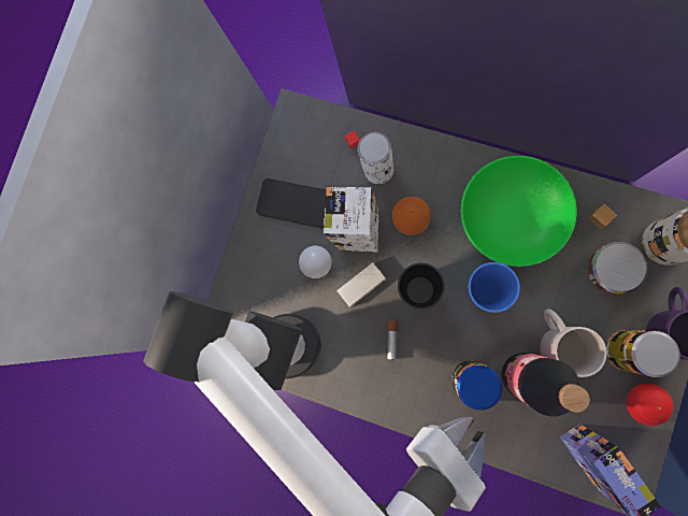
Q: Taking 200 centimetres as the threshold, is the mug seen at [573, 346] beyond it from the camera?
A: No.
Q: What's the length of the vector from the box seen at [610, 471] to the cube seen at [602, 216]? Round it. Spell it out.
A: Forty centimetres.
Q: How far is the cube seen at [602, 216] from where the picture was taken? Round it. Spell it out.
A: Ninety-four centimetres.
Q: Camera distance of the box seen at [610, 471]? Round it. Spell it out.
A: Seventy-five centimetres.
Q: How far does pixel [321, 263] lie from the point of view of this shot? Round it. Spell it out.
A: Ninety-six centimetres.
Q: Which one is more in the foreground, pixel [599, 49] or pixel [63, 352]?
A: Pixel [63, 352].
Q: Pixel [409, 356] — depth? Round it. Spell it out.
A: Ninety-eight centimetres.
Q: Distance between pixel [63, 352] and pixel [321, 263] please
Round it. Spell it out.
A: Forty-one centimetres.
